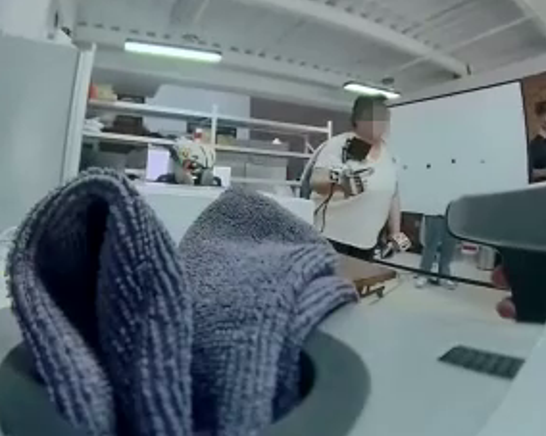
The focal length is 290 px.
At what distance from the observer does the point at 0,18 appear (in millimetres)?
809

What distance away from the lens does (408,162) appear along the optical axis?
2445mm

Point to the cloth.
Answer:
[168, 325]

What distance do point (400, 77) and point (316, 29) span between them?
7.767 ft

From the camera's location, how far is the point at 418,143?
7.779 feet

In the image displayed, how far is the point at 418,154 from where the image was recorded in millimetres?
2377

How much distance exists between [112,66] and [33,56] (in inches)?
128.43

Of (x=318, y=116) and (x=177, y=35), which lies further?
(x=318, y=116)

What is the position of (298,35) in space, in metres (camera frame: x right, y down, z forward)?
(0.480, -2.366, 3.461)

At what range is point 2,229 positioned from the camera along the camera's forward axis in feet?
2.391

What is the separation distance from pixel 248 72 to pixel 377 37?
2.049m

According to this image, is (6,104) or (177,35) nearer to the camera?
(6,104)

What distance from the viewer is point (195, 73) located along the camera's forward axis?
3861mm

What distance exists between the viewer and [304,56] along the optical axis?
4.194 metres

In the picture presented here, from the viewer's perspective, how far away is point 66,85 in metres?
0.769

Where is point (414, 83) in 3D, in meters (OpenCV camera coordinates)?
(2.773, -2.297, 5.117)

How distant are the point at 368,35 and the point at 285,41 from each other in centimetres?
114.9
